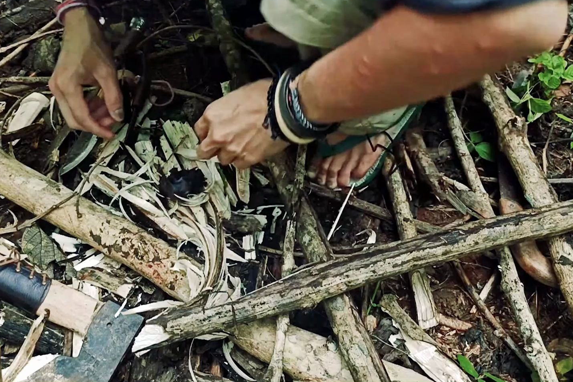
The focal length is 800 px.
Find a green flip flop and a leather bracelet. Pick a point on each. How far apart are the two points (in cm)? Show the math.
Green flip flop: at (361, 138), depth ≈ 104.1 cm
Leather bracelet: at (292, 111), depth ≈ 83.2 cm
Gap across the image ≈ 8.3 cm
Depth gap = 104.1 - 83.2 = 20.9 cm
Total distance = sqrt(gap across the image^2 + depth gap^2) = sqrt(8.3^2 + 20.9^2) = 22.5 cm
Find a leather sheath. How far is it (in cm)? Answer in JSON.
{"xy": [16, 286], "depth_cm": 94.5}
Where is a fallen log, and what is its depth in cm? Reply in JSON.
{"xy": [389, 265], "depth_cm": 92.2}
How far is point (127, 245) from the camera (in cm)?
97.4
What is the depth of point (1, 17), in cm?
125.9
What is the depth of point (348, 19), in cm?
81.8
